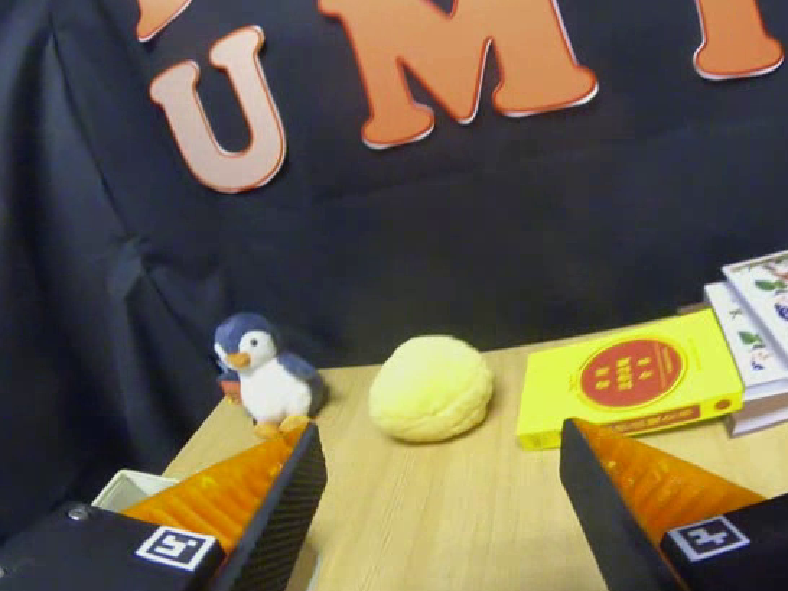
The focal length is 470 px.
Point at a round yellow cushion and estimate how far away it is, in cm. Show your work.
Location: (430, 390)
Opposite edges: (371, 388), (491, 388)
Apparent size = 491 - 371 = 120 px
True size ~ 14.9 cm
Distance = focal length * true size / apparent size = 470 * 14.9 / 120 = 58.4 cm
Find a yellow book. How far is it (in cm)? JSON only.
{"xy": [641, 380], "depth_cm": 48.0}
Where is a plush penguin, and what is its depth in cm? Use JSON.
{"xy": [276, 383], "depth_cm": 65.0}
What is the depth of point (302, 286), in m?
0.911
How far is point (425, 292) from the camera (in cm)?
82.8
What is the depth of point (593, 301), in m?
0.747
